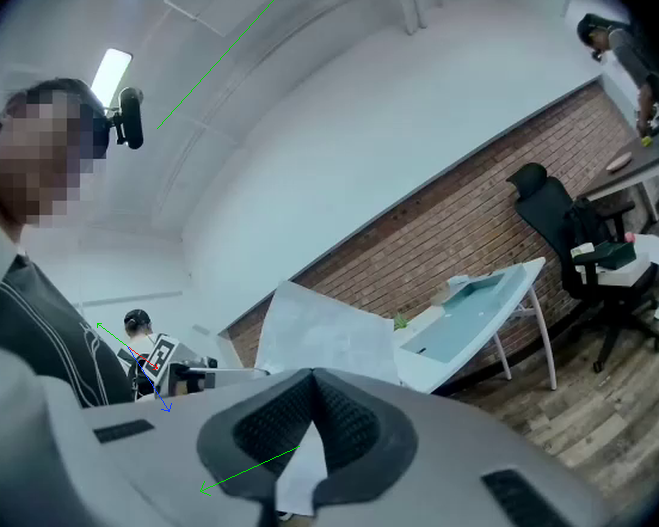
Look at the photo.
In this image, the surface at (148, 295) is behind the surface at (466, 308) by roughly 0.79 meters.
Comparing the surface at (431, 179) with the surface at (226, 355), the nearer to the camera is the surface at (431, 179).
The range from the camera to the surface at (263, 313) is 1.70 meters.
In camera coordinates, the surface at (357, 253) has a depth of 1.36 meters.
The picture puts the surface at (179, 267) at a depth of 1.97 meters.
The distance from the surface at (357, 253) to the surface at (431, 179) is 0.73 meters.
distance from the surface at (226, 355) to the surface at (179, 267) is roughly 1.33 meters
